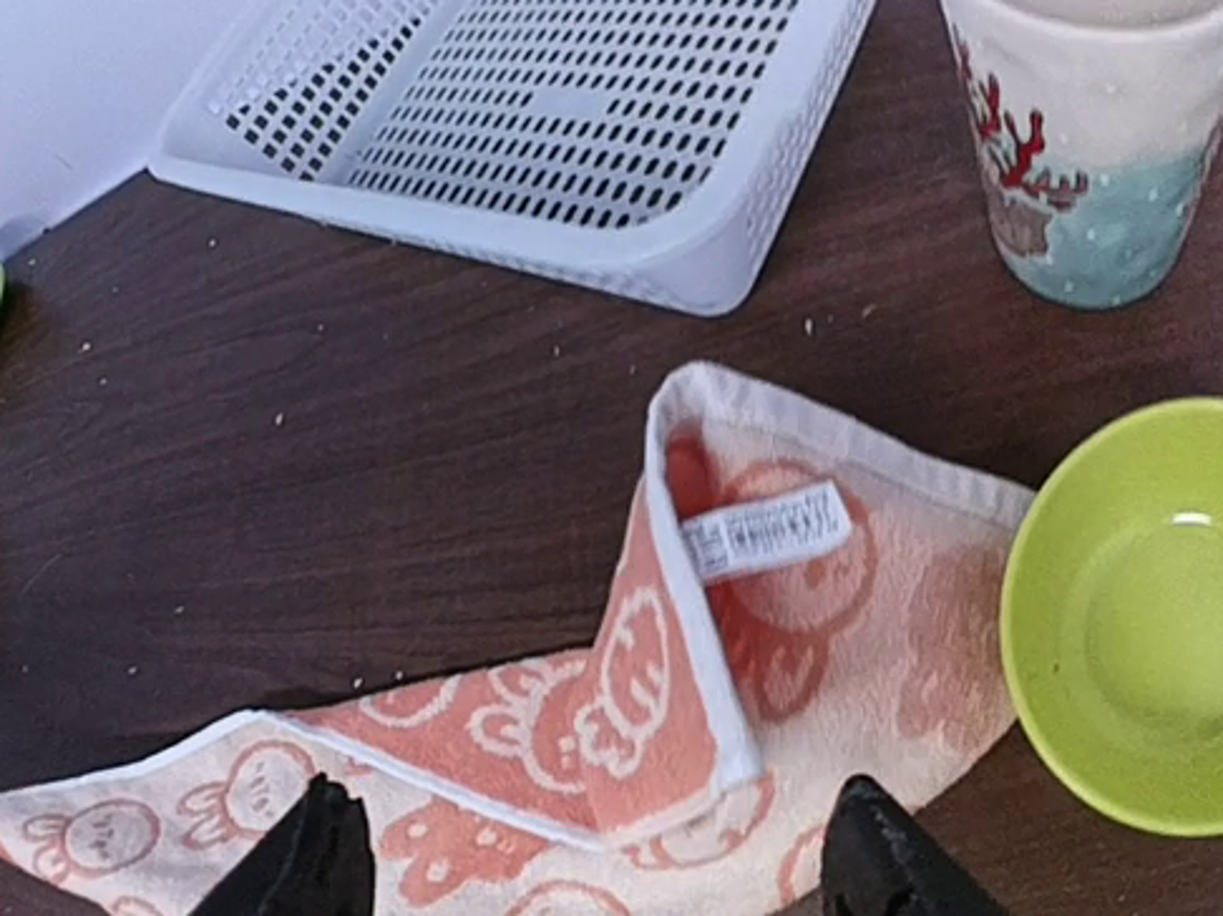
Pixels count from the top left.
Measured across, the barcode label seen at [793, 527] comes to 1.8 cm.
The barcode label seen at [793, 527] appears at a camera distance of 21.7 cm.
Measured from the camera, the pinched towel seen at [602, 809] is 23.4 cm away.
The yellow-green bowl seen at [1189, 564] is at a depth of 20.4 cm.
